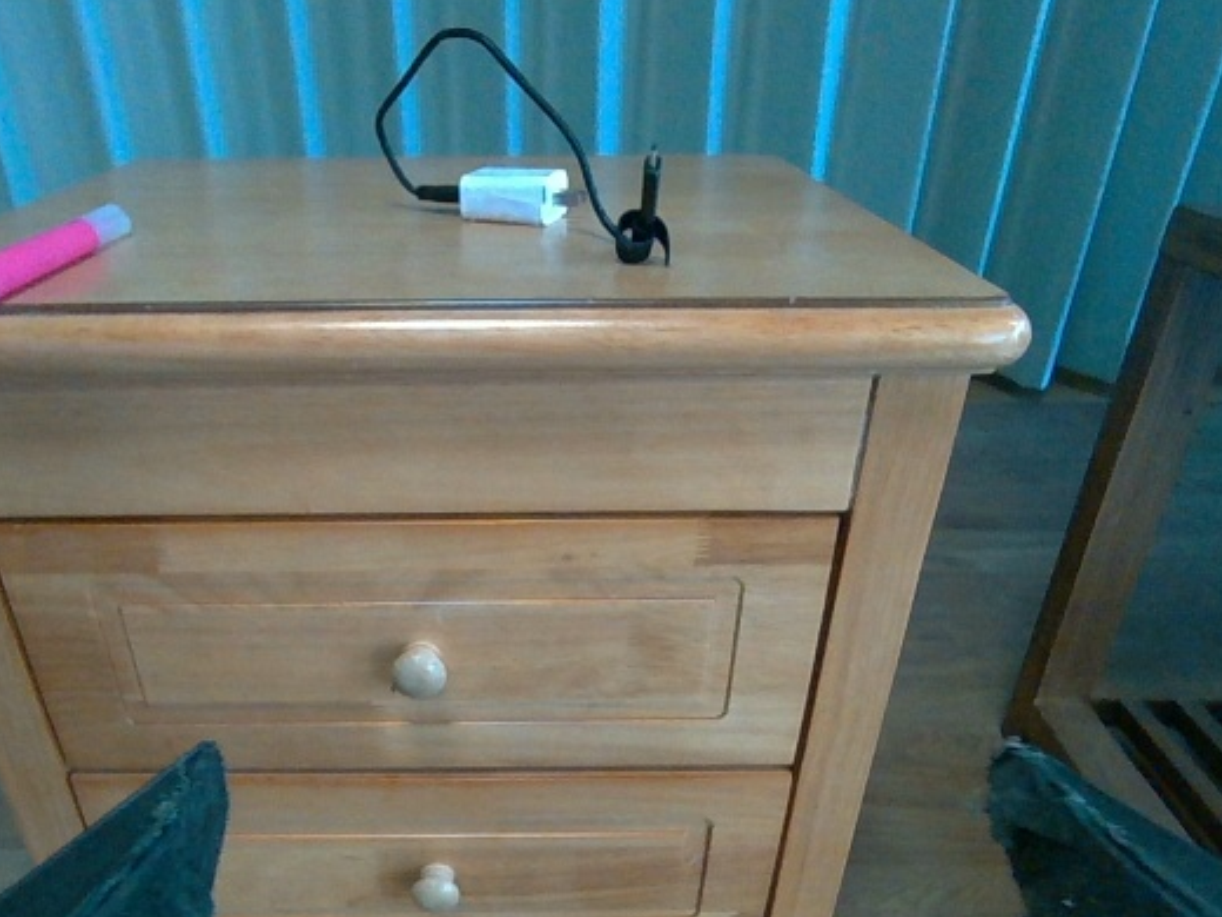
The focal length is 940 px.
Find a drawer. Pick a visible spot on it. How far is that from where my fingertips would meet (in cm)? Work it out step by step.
Where the fingertips would meet: pixel (589, 767), depth: about 10.0 cm
Drawer: pixel (591, 640), depth: about 43.3 cm
Ahead = object depth - fingertip depth = 43.3 - 10.0 = 33.3 cm
Right of the fingertips: about 2.7 cm
Down from the fingertips: about 1.6 cm
Straight-line distance = sqrt(ahead^2 + right^2 + down^2) = sqrt(33.3^2 + 2.7^2 + 1.6^2) = 33.4 cm
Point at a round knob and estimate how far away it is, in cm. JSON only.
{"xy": [417, 668], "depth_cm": 42.4}
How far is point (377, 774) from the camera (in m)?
0.48
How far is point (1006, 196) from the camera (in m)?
1.43
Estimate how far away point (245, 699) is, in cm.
45.3
